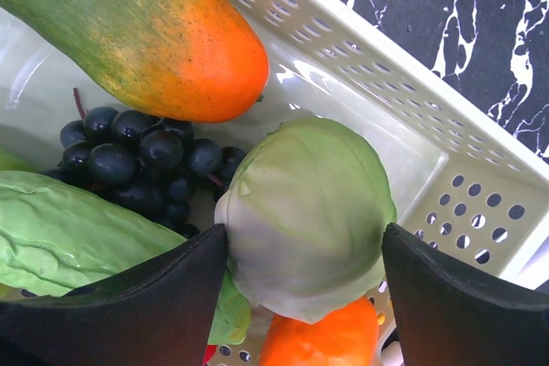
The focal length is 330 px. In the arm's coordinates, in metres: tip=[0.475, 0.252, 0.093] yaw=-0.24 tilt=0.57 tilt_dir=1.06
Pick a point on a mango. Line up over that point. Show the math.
Mango: at (174, 53)
Where the gripper would land: (303, 228)
Offset right in the picture ≈ -0.049 m
Offset up in the picture ≈ 0.074 m
Picture right, in the arm's axes = (cos(yaw), sin(yaw)) = (cos(-0.24), sin(-0.24)) = (0.971, -0.238)
Picture up, in the arm's axes = (-sin(yaw), cos(yaw)) = (0.238, 0.971)
Move = offset right · picture right + offset up · picture up = -0.049 · (0.971, -0.238) + 0.074 · (0.238, 0.971) = (-0.030, 0.084) m
Goal = tip + move = (0.475, 0.252) + (-0.030, 0.084) = (0.445, 0.336) m
Length of the move = √((-0.030)² + 0.084²) = 0.089 m
Lined up before moving (within 0.02 m)? 0.089 ≥ 0.02, so no
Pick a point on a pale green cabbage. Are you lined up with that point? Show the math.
Pale green cabbage: at (307, 207)
Where the gripper would land: (303, 228)
Offset right in the picture ≈ -0.003 m
Offset up in the picture ≈ 0.019 m
Picture right, in the arm's axes = (cos(yaw), sin(yaw)) = (cos(-0.24), sin(-0.24)) = (0.971, -0.238)
Picture up, in the arm's axes = (-sin(yaw), cos(yaw)) = (0.238, 0.971)
Move = offset right · picture right + offset up · picture up = -0.003 · (0.971, -0.238) + 0.019 · (0.238, 0.971) = (0.002, 0.019) m
Goal = tip + move = (0.475, 0.252) + (0.002, 0.019) = (0.477, 0.271) m
Length of the move = √(0.002² + 0.019²) = 0.019 m
Lined up (within 0.02 m)? 0.019 < 0.02, so yes
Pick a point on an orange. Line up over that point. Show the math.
Orange: at (327, 338)
Where the gripper would land: (303, 228)
Offset right in the picture ≈ 0.013 m
Offset up in the picture ≈ -0.069 m
Picture right, in the arm's axes = (cos(yaw), sin(yaw)) = (cos(-0.24), sin(-0.24)) = (0.971, -0.238)
Picture up, in the arm's axes = (-sin(yaw), cos(yaw)) = (0.238, 0.971)
Move = offset right · picture right + offset up · picture up = 0.013 · (0.971, -0.238) + (-0.069) · (0.238, 0.971) = (-0.004, -0.070) m
Goal = tip + move = (0.475, 0.252) + (-0.004, -0.070) = (0.471, 0.182) m
Length of the move = √((-0.004)² + (-0.070)²) = 0.070 m
Lined up before moving (within 0.02 m)? 0.070 ≥ 0.02, so no
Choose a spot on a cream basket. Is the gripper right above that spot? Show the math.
Cream basket: at (441, 175)
Where the gripper would land: (303, 228)
Offset right in the picture ≈ 0.109 m
Offset up in the picture ≈ 0.000 m
Picture right, in the arm's axes = (cos(yaw), sin(yaw)) = (cos(-0.24), sin(-0.24)) = (0.971, -0.238)
Picture up, in the arm's axes = (-sin(yaw), cos(yaw)) = (0.238, 0.971)
Move = offset right · picture right + offset up · picture up = 0.109 · (0.971, -0.238) + 0.000 · (0.238, 0.971) = (0.106, -0.026) m
Goal = tip + move = (0.475, 0.252) + (0.106, -0.026) = (0.581, 0.226) m
Length of the move = √(0.106² + (-0.026)²) = 0.109 m
Lined up (within 0.02 m)? 0.109 ≥ 0.02, so no
